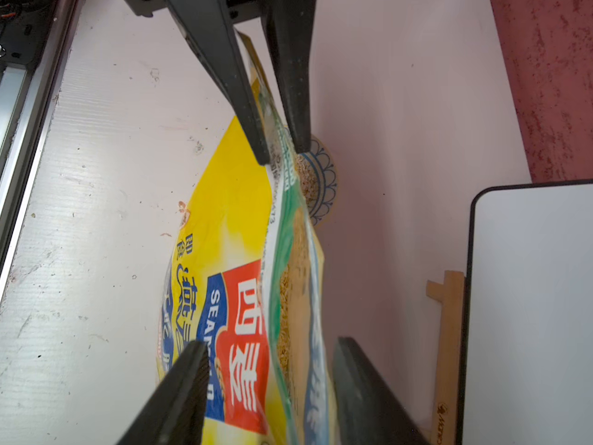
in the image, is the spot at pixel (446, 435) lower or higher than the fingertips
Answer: lower
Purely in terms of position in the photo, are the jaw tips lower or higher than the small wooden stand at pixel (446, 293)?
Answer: lower
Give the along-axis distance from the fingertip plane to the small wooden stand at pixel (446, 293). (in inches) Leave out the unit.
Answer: 8.2
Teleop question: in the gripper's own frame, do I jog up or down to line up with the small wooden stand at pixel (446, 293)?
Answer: down
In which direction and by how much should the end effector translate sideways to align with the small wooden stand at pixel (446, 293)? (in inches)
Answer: right: 8.1
